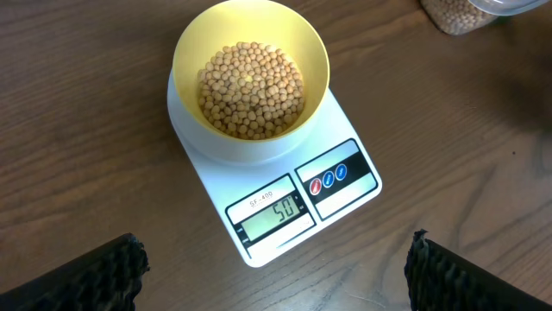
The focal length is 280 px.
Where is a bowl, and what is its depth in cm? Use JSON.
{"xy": [246, 21], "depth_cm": 23.4}
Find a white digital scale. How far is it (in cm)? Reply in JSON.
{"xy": [280, 198], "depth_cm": 25.6}
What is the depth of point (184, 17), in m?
0.30
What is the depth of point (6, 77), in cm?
27.4
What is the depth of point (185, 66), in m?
0.22
